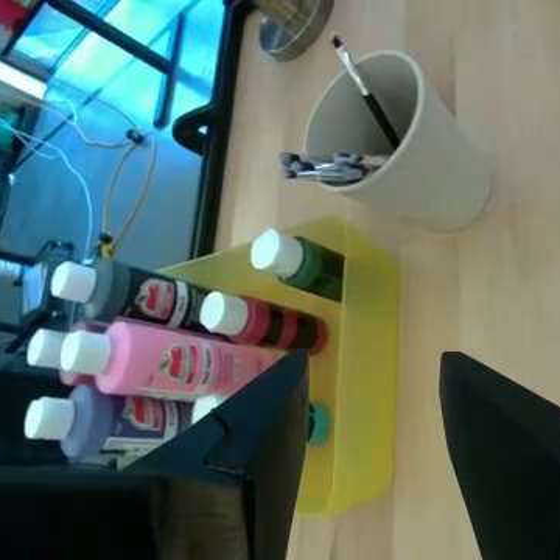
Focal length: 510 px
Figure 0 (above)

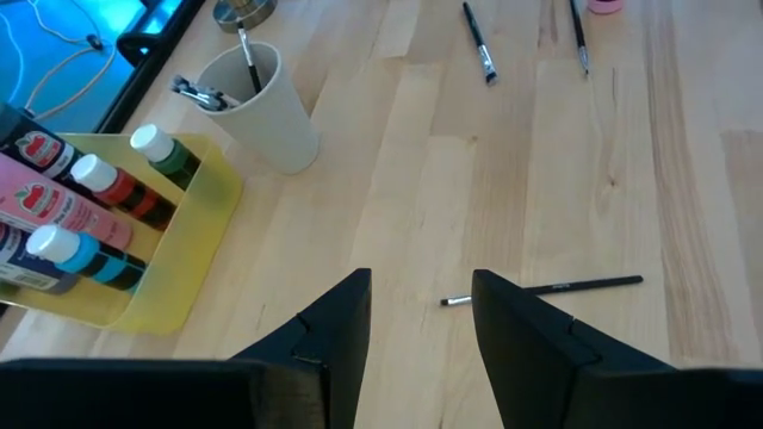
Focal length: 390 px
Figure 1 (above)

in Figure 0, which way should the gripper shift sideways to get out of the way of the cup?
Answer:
Left.
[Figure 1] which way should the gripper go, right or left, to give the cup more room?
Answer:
Right.
